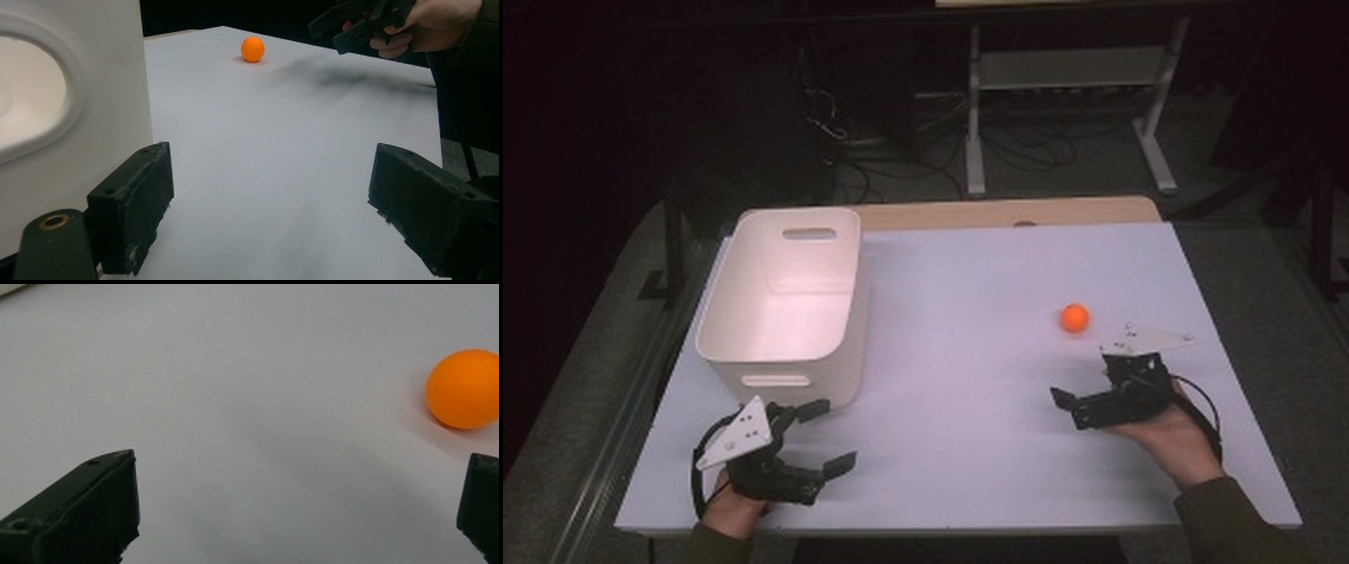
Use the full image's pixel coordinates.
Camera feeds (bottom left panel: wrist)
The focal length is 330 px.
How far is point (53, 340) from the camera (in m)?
0.232
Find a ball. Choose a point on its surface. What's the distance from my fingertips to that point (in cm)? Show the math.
Where the fingertips would meet: pixel (289, 454), depth ≈ 11.2 cm
Ball: pixel (470, 389), depth ≈ 15.6 cm
Ahead = object depth - fingertip depth = 15.6 - 11.2 = 4.4 cm
Right of the fingertips ≈ 9.0 cm
Down from the fingertips ≈ -2.8 cm
Distance = √(ahead² + right² + down²) = √(4.4² + 9.0² + (-2.8)²) = 10.4 cm
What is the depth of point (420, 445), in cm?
16.9
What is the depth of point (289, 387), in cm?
19.6
